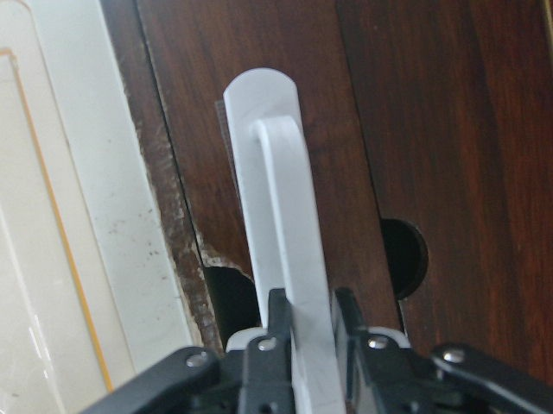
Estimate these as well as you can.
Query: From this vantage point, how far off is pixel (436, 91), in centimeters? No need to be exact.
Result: Depth: 18cm.
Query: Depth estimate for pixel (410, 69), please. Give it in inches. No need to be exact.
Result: Depth: 7in.
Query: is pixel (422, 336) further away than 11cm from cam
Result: yes
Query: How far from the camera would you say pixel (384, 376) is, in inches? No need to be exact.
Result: 4in from the camera.
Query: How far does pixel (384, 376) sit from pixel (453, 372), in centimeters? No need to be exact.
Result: approx 2cm
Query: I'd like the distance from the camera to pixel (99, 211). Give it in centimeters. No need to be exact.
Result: Maybe 17cm.
